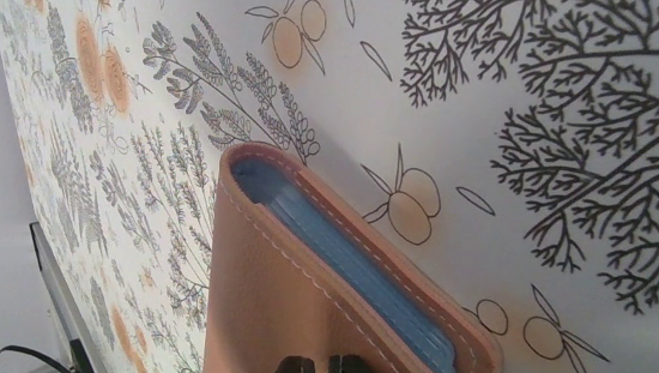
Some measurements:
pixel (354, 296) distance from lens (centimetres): 9
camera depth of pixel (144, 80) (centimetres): 19
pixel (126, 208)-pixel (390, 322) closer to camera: pixel (390, 322)
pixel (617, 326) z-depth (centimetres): 7
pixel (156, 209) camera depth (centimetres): 22
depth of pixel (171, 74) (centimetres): 17
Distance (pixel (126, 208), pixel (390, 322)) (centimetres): 20
